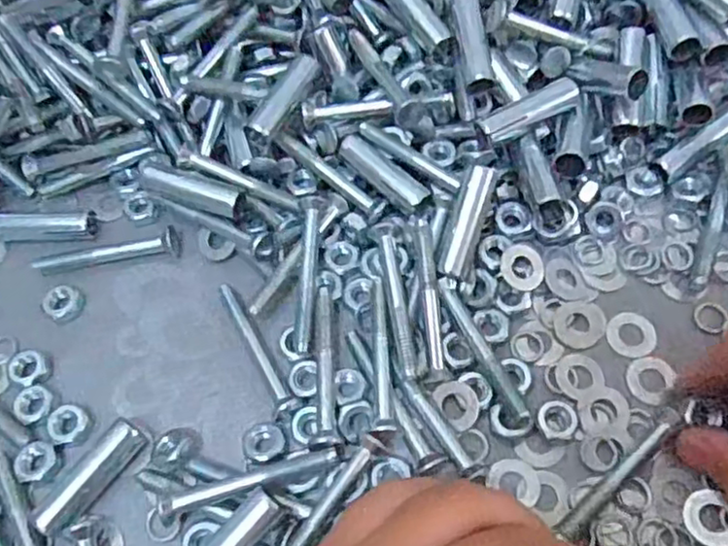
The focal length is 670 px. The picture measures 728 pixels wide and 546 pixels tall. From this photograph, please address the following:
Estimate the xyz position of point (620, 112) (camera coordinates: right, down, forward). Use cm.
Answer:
(9.6, -6.0, 25.3)

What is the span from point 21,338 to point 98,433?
2.01 inches

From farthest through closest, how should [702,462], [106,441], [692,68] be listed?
[692,68] → [106,441] → [702,462]

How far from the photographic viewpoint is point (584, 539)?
19.8 centimetres

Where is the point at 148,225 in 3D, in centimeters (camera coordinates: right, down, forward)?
(-8.5, -1.9, 26.7)

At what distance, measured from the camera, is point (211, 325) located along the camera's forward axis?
244mm

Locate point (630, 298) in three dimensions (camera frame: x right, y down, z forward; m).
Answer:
(0.094, 0.009, 0.238)

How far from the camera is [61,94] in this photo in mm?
264

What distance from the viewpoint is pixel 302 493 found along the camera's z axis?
21.3 centimetres

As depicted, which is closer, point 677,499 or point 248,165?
point 677,499

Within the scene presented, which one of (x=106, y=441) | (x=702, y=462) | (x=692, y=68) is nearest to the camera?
(x=702, y=462)

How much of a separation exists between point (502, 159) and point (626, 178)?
1.90 inches

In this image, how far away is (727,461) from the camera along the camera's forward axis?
0.19 meters

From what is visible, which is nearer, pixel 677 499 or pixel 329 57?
pixel 677 499

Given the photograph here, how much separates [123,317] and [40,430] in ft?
0.16

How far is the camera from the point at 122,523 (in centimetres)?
21.3

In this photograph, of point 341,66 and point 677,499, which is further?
point 341,66

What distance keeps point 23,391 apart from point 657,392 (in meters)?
0.21

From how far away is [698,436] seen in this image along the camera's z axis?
0.20 meters

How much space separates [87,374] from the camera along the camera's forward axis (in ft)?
0.78

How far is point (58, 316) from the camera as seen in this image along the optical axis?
25.0 centimetres

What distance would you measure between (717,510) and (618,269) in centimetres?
8.4

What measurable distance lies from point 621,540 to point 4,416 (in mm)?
203
